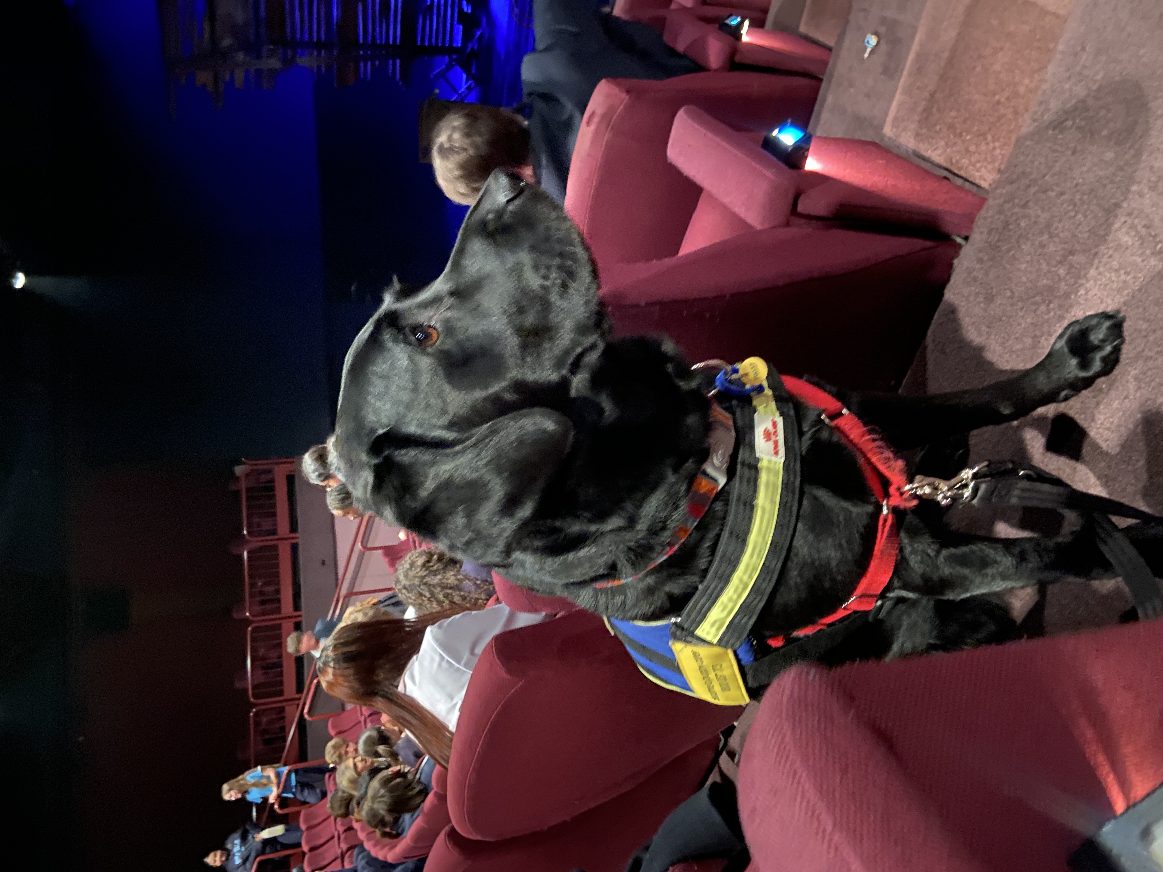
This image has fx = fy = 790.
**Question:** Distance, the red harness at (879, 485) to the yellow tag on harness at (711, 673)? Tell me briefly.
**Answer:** Best guess: 178 mm.

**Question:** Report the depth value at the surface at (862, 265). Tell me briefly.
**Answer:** Around 797 mm.

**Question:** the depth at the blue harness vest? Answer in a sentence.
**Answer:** The blue harness vest sits about 506 mm away.

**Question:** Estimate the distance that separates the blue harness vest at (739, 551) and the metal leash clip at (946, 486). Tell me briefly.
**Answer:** roughly 155 mm

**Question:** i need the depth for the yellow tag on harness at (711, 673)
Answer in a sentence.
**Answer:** It's 564 mm away.

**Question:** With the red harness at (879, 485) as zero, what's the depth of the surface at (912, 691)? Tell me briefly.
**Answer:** Close to -242 mm.

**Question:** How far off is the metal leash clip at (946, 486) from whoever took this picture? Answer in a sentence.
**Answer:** It's about 537 mm away.

